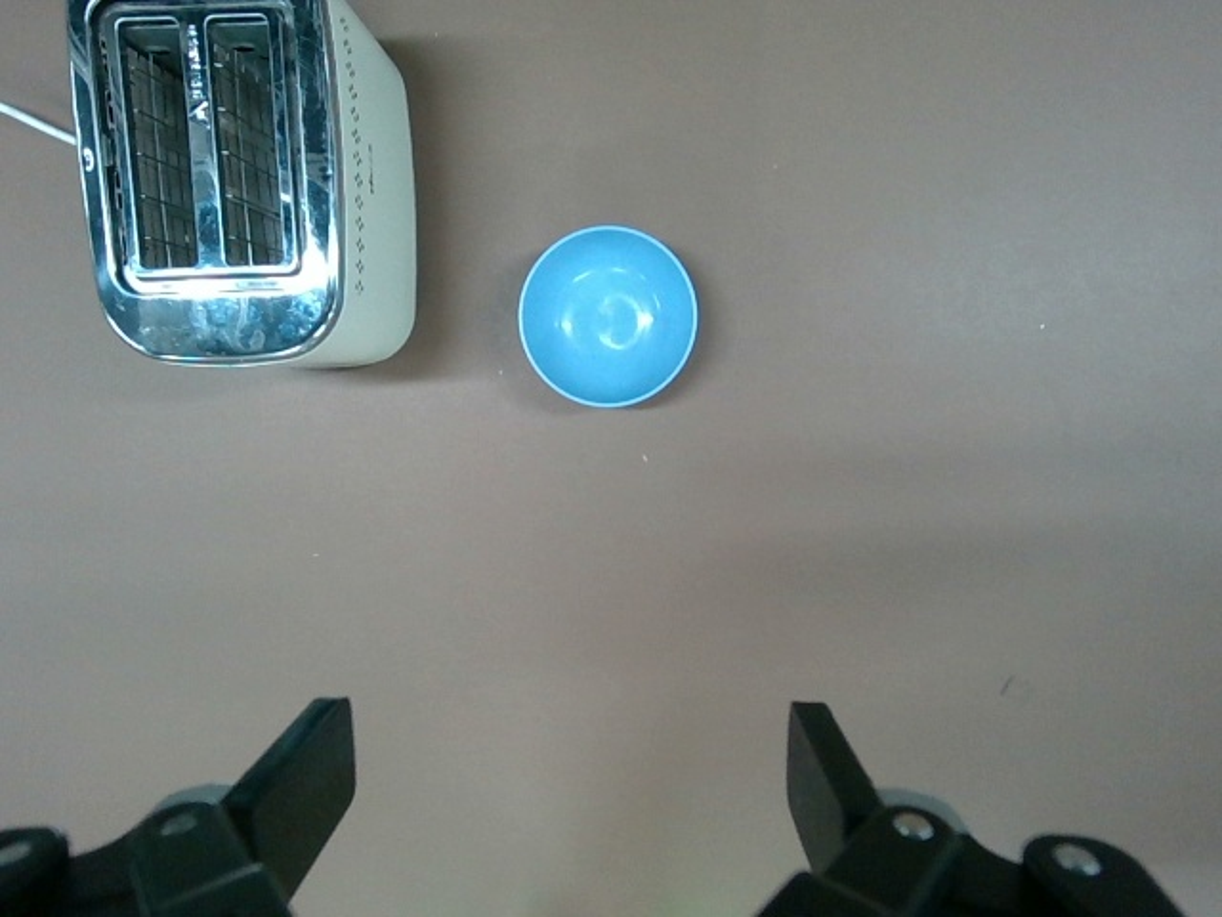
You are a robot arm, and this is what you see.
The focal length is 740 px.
need width of the blue bowl at (608, 297)
[inches]
Answer: about 5.3 inches
